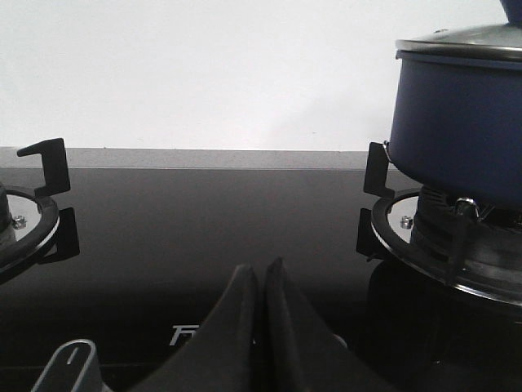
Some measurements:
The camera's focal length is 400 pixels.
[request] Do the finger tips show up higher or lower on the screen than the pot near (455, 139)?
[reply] lower
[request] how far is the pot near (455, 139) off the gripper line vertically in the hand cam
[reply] up 9 millimetres
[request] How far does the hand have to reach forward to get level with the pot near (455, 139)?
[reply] 140 millimetres
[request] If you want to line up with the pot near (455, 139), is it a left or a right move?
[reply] right
